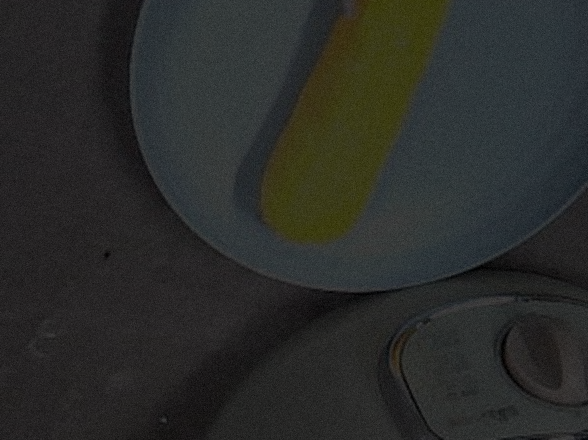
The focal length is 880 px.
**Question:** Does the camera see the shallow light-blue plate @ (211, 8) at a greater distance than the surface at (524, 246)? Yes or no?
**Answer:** No

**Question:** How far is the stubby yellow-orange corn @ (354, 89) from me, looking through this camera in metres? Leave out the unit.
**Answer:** 0.310

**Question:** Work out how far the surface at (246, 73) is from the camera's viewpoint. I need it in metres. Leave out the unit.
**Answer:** 0.336

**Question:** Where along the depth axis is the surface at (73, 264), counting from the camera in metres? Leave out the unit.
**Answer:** 0.382

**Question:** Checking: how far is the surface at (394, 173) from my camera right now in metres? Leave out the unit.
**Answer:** 0.373

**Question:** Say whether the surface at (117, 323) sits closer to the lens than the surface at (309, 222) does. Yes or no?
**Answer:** No

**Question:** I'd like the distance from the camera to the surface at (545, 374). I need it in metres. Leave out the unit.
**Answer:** 0.330

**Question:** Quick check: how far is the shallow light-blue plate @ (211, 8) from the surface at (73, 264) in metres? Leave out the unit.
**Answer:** 0.130

